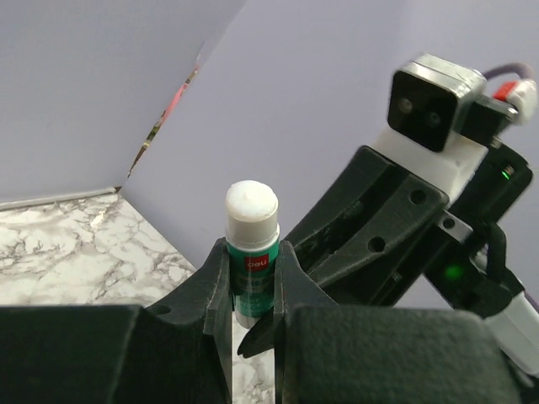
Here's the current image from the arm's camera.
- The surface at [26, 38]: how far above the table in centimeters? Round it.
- 31 cm
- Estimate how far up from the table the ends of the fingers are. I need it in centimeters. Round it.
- 42 cm
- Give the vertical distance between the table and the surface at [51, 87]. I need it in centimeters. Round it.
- 24 cm
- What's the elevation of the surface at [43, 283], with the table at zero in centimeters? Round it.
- 0 cm
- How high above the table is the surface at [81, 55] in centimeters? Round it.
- 31 cm
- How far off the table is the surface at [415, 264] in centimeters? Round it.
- 45 cm
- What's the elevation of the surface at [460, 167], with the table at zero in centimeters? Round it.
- 51 cm
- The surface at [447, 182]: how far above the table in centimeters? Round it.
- 50 cm
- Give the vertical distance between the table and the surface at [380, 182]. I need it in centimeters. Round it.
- 48 cm
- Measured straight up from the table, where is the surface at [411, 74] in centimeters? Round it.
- 53 cm
